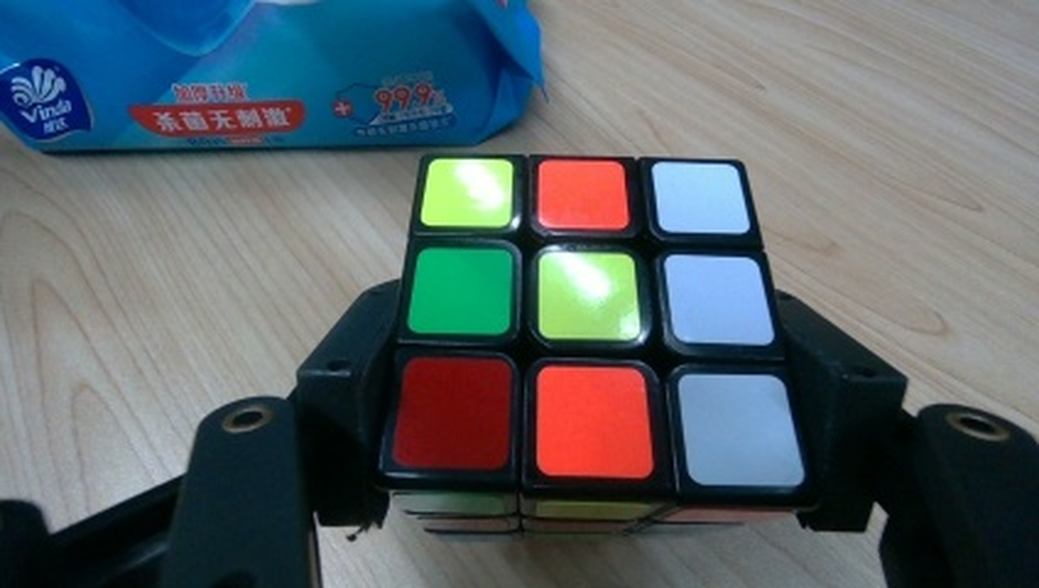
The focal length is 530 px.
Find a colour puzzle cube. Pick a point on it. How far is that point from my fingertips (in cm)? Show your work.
Where the fingertips would meet: pixel (560, 334), depth ≈ 11.2 cm
Colour puzzle cube: pixel (594, 417), depth ≈ 6.1 cm
Forward = object depth - fingertip depth = 6.1 - 11.2 = -5.1 cm
Right of the fingertips ≈ 0.0 cm
Down from the fingertips ≈ 0.6 cm
Total distance = √(forward² + right² + down²) = √((-5.1)² + 0.0² + 0.6²) = 5.1 cm
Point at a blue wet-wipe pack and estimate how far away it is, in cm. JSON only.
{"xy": [136, 74], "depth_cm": 18.0}
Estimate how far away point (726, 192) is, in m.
0.08
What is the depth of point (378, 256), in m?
0.18
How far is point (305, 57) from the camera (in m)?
0.18
